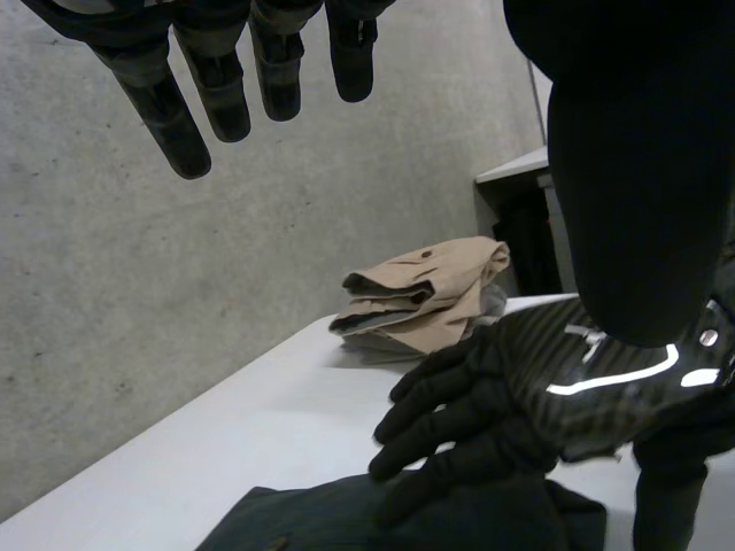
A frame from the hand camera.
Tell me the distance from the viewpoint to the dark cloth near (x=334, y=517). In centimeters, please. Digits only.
35.1
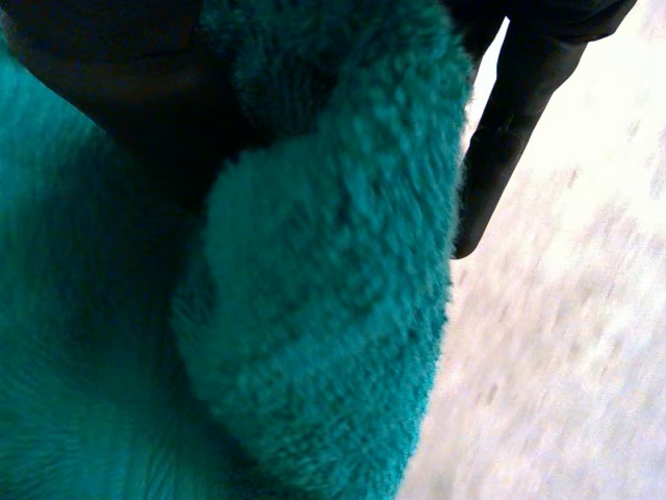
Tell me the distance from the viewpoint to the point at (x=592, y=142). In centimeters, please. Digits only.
57.6
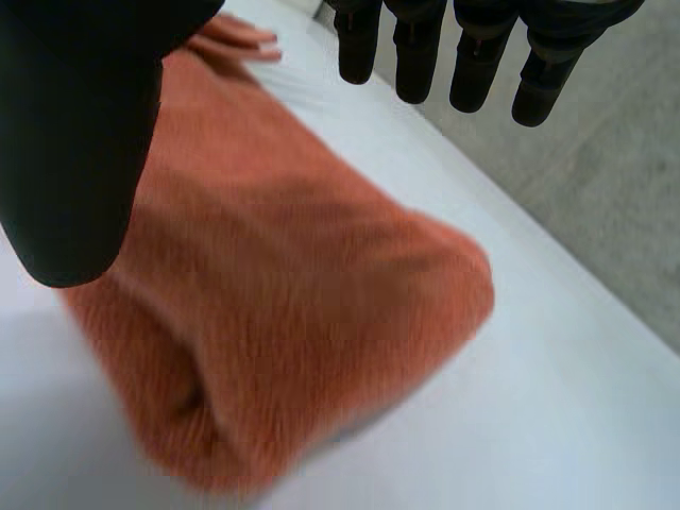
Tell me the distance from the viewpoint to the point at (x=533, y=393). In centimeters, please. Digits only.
24.7
